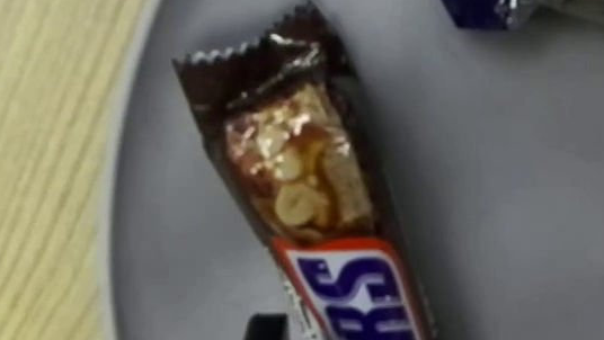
the point at <422, 327> z-depth (centimetres): 15.2
camera range to the Snickers at <356, 294> (centimetres): 14.9
depth offset the point at <17, 245> relative to the point at <160, 26> (centimetres): 2.8
the point at <151, 320> depth from viewpoint (centimetres): 17.8
distance from the point at <462, 19> to the Snickers at <356, 294> (centimetres): 5.6
